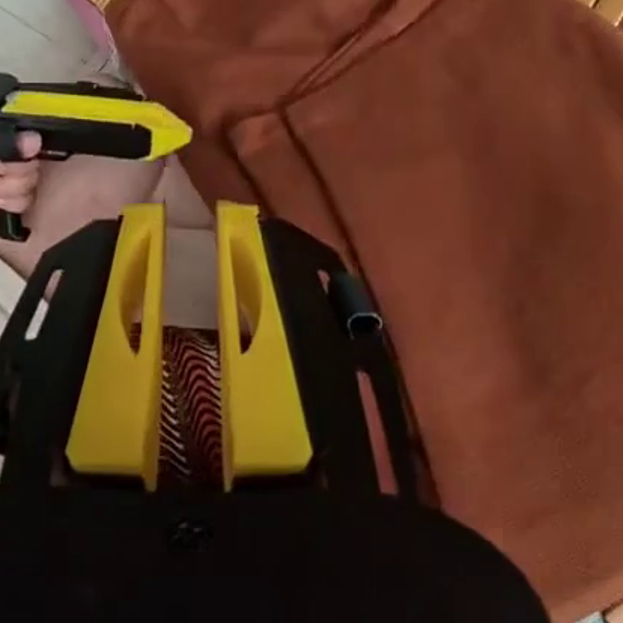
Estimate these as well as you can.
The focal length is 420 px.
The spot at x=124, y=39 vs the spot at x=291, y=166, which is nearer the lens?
The spot at x=291, y=166, by the look of it.
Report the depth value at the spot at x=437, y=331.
About 24.5 cm.
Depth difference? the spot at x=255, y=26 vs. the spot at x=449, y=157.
Around 4.3 cm deeper.
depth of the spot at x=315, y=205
Approximately 27.8 cm.
